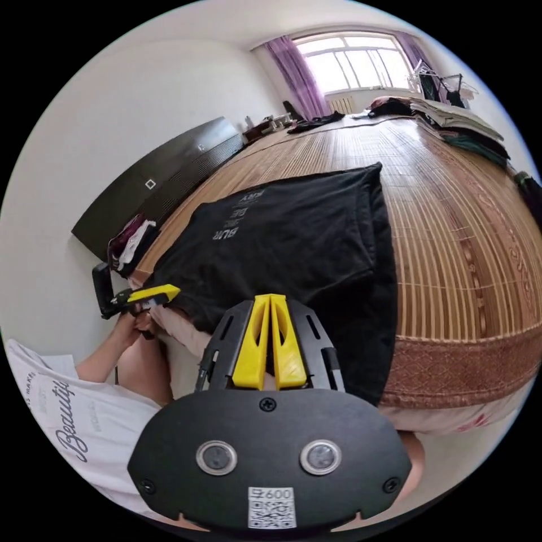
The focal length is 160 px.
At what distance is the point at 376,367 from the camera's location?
0.14 metres

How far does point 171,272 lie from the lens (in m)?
0.51

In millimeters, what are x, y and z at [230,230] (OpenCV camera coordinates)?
(-128, -154, 472)

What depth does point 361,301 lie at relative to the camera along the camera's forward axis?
19.1 centimetres

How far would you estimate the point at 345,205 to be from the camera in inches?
11.96

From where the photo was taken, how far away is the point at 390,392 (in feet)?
0.40

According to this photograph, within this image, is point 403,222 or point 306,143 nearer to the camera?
point 403,222

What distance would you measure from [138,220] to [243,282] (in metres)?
1.22

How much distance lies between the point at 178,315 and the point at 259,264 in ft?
0.88

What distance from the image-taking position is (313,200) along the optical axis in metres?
0.37

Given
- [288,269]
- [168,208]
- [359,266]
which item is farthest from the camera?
[168,208]

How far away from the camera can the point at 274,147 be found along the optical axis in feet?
3.30

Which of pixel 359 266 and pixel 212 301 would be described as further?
pixel 212 301

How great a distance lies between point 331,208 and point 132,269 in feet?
4.13

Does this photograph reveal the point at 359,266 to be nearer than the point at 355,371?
No

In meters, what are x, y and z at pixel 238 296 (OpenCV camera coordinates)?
(-0.065, 0.030, 0.305)

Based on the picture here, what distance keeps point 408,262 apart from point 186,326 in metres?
0.47

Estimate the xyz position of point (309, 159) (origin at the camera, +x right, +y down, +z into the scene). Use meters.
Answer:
(0.163, -0.524, 0.572)

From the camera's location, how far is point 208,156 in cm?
175.7

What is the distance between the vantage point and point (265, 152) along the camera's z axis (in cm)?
100.0

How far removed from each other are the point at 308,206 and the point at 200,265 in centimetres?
33.5

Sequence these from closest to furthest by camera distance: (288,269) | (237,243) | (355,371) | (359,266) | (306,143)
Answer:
(355,371) < (359,266) < (288,269) < (237,243) < (306,143)

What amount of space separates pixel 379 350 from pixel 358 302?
0.07m
